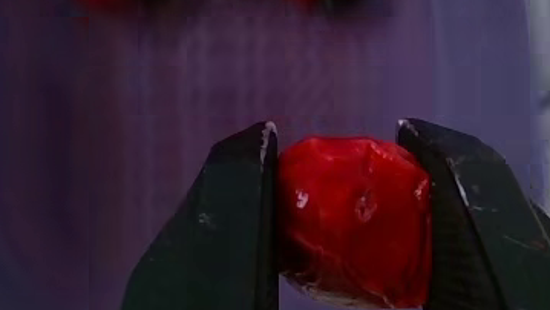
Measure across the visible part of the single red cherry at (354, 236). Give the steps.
True span ~ 2.2 cm
Opposite edges: (354, 137), (354, 306)
Span in the image = 306 - 137 = 169 px
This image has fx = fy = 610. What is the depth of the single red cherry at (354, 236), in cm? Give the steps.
Depth = focal length * true span / span in the image = 610 * 2.2 / 169 = 7.9 cm
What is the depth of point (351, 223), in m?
0.076
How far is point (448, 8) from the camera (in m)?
0.182
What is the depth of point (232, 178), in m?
0.074
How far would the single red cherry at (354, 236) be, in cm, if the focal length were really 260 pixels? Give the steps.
Depth = focal length * true span / span in the image = 260 * 2.2 / 169 = 3.4 cm
